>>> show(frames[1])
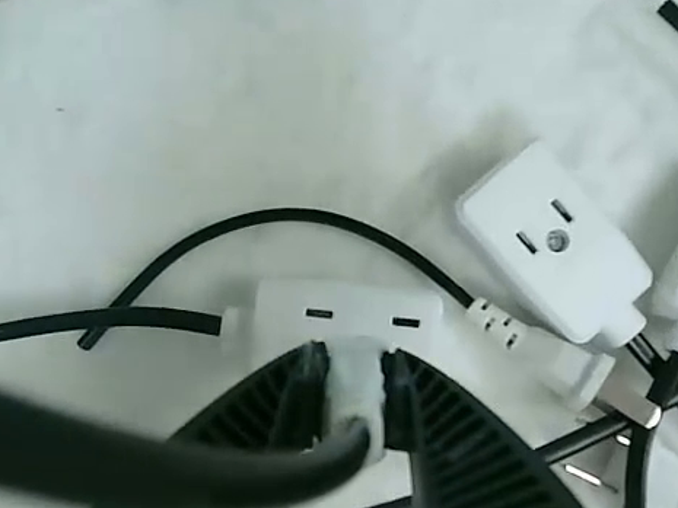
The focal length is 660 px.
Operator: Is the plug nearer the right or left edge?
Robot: Right
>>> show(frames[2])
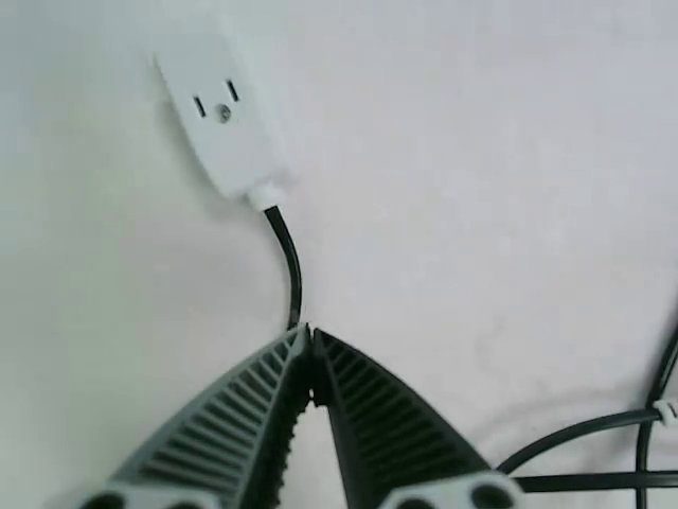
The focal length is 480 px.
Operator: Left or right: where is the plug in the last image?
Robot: Left
